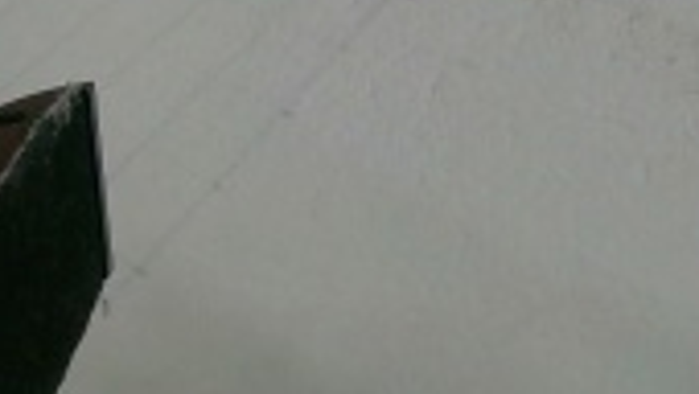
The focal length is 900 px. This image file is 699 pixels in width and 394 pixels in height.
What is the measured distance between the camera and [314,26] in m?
0.212

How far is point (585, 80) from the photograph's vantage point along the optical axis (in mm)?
200

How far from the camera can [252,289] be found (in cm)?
17.0

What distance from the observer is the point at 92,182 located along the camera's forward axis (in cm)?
10.1

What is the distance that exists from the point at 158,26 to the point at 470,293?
0.101 metres

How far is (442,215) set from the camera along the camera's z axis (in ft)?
0.588

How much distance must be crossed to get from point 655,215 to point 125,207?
4.16 inches

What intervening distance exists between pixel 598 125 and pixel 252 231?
0.253ft

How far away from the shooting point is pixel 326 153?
0.189 metres

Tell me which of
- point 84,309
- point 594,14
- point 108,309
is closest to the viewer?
point 84,309

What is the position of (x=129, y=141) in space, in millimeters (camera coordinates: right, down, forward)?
(-48, -12, 193)

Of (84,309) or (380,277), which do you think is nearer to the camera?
(84,309)

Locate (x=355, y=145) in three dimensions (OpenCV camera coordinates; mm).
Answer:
(1, -11, 190)

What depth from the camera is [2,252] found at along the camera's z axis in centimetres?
7.7

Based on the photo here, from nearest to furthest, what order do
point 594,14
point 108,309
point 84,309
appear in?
point 84,309, point 108,309, point 594,14

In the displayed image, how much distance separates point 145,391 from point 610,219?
93 millimetres

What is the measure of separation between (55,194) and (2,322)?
16mm

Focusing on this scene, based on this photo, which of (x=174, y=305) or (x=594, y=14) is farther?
(x=594, y=14)

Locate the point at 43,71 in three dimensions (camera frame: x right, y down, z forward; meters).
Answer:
(-0.072, -0.029, 0.206)

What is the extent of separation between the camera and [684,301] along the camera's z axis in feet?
0.547

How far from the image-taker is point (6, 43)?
0.212m

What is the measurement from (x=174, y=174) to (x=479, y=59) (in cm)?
7.4
